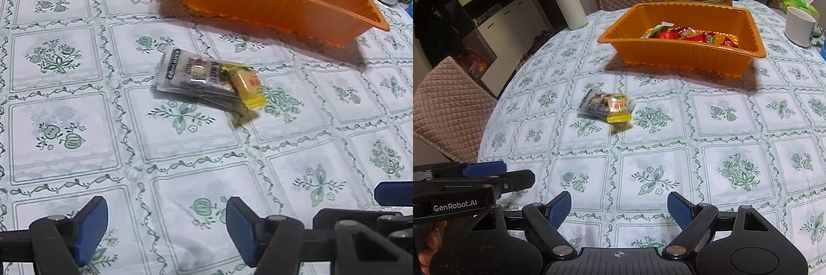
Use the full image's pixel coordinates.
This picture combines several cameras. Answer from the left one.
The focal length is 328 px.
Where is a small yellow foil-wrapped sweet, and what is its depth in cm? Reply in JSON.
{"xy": [245, 87], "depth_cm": 26.7}
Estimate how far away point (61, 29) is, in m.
0.315
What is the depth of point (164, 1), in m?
0.372
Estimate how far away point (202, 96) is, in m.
0.283
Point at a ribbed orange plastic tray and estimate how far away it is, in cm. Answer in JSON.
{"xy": [268, 11], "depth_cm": 34.9}
